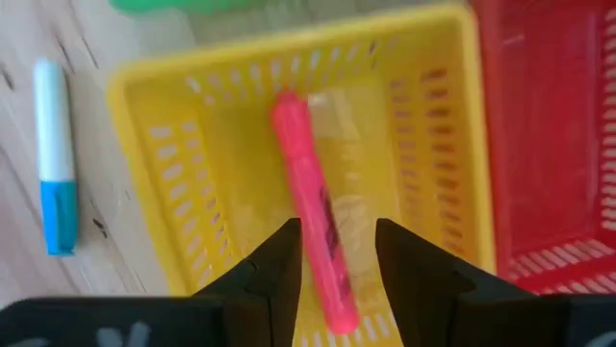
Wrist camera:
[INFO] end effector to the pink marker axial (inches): 1.5
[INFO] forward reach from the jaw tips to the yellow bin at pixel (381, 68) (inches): 2.1
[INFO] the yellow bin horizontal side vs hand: right
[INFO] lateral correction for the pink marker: left
